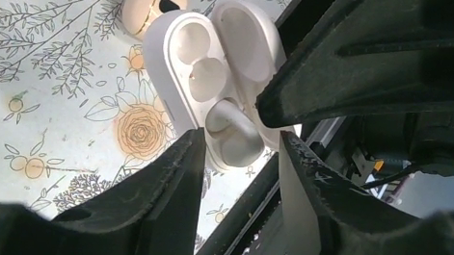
The gripper needs to line up with the white charging case at (214, 58); what side-to-side move does that take, in cm? A rough figure will do. Reply in plain English. -> Looks like 1 centimeter to the left.
Determine the axial distance between the fingertips and the white charging case at (214, 58). In cm, please. A rough figure will do. Reply in plain English. -> About 2 centimeters along the axis.
